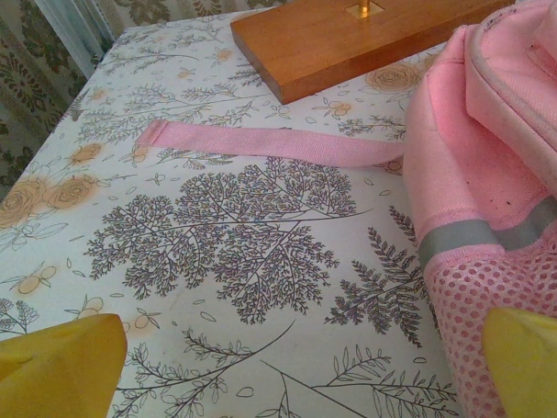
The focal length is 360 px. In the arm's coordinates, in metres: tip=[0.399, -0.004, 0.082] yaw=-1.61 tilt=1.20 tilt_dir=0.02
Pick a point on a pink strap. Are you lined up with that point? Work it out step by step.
Pink strap: at (275, 144)
Spot straight below the gripper: (324, 393)
Gap right in the image ≈ -0.023 m
Gap up in the image ≈ 0.148 m
Image right, in the arm's axes = (cos(yaw), sin(yaw)) = (cos(-1.61), sin(-1.61)) = (-0.039, -0.999)
Image up, in the arm's axes = (-sin(yaw), cos(yaw)) = (0.999, -0.039)
Move = gap right × image right + gap up × image up = -0.023 × (-0.039, -0.999) + 0.148 × (0.999, -0.039) = (0.149, 0.017) m
New position = tip + move = (0.399, -0.004) + (0.149, 0.017) = (0.548, 0.013) m
Distance to move = √(0.149² + 0.017²) = 0.150 m
Lined up (within 0.02 m)? 0.150 ≥ 0.02, so no
